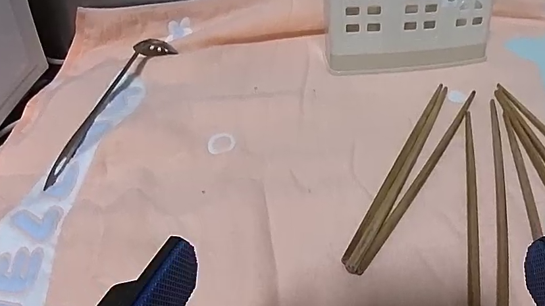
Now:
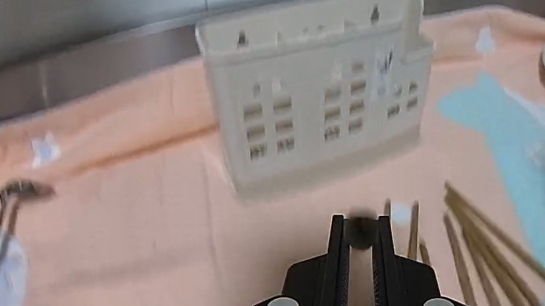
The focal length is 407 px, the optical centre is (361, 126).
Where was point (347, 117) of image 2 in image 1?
[423, 15]
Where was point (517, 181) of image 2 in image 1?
out of view
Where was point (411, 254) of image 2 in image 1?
[457, 119]
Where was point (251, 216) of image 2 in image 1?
[338, 80]
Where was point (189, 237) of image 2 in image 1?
[286, 86]
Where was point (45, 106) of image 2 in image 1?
out of view
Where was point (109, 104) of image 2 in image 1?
[241, 1]
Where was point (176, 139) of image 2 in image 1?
[289, 34]
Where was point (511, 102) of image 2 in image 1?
out of view
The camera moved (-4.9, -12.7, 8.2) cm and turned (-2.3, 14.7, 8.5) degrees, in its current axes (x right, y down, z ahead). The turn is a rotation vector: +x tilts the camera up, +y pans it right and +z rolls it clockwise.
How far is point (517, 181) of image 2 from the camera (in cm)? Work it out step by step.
Match in image 1: out of view, so can't triangulate
Depth by eye ≈ 36.9 cm
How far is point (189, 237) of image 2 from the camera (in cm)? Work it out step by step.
Match in image 1: (286, 86)
Lens distortion: too large to triangulate
Depth by eye ≈ 29.7 cm
